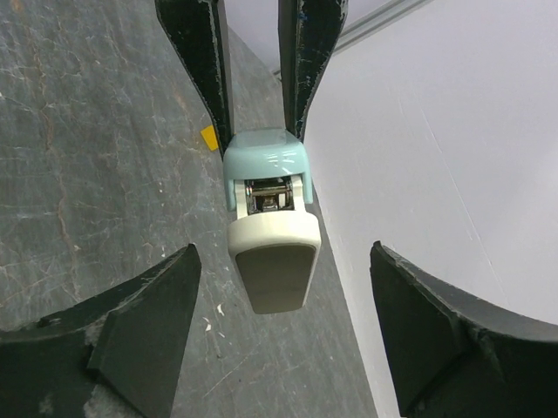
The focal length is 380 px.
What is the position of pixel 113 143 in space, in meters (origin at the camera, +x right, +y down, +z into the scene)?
(-0.132, -0.053, 0.304)

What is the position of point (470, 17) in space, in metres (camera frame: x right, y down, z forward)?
(0.362, -0.362, 0.700)

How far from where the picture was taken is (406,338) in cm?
10.4

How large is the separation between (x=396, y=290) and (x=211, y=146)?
1.156 ft

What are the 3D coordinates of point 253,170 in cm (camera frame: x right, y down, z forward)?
(-0.8, -1.2, 11.4)

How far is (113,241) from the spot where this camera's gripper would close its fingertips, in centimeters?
16.7

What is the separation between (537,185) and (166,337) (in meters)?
0.642

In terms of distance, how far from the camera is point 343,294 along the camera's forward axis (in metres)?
0.638

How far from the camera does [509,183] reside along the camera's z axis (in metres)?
0.595

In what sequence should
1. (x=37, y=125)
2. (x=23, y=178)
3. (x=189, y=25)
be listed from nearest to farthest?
(x=189, y=25), (x=23, y=178), (x=37, y=125)

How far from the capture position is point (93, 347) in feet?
0.229

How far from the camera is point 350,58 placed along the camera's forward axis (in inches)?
31.89

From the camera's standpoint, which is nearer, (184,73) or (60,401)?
(60,401)

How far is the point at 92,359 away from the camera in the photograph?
0.228 ft

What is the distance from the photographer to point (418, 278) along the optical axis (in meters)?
0.104

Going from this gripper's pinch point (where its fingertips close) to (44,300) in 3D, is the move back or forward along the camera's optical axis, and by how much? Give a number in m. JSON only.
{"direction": "forward", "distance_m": 0.060}

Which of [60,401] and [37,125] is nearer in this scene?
[60,401]

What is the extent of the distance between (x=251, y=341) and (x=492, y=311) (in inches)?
12.12

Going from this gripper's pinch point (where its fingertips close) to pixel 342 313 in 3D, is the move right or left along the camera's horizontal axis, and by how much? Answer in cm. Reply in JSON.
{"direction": "right", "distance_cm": 10.0}

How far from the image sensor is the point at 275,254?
0.382 ft

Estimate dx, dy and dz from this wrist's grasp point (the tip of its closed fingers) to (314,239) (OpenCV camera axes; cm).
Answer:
(0.9, -0.8, -3.6)

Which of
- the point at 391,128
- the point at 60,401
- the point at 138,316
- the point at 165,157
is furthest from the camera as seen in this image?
the point at 391,128

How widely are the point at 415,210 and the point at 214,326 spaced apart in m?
0.455

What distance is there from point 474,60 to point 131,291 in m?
0.759

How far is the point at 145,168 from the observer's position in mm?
326

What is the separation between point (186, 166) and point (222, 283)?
0.398 ft

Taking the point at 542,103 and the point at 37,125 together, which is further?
the point at 542,103
